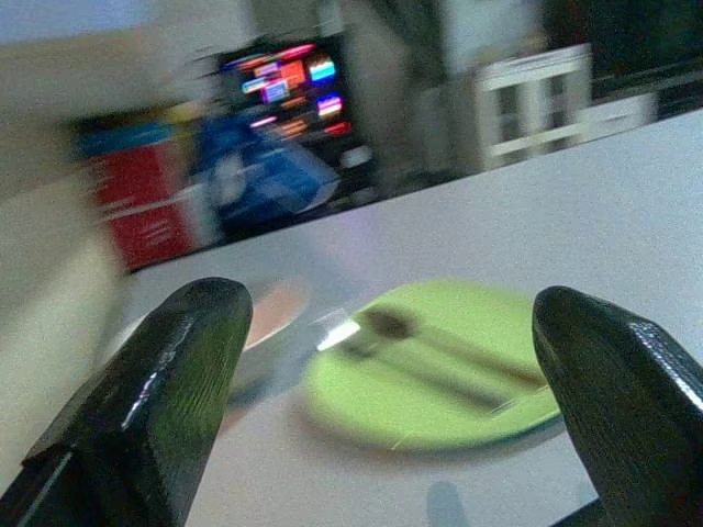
How far back from the lens is the surface at 182,499, in centimeters?
7.2 centimeters
Quick one: depth of the surface at 140,224, in centimeters?
83.0 centimeters
How much farther into the scene does the surface at 240,197 lie than the surface at 626,378, in centimeters?
83.1 centimeters
Estimate depth: the surface at 281,456. Answer in centimeters.
29.2 centimeters
Based on this photo, what's the distance between the surface at 626,378 and the surface at 182,499, in centimeters?
7.3 centimeters
Depth estimate for the surface at 363,312, please. Answer in centimeters.
43.0 centimeters
Looking at this photo, what's the depth of the surface at 572,406, in centimeters?
8.5 centimeters
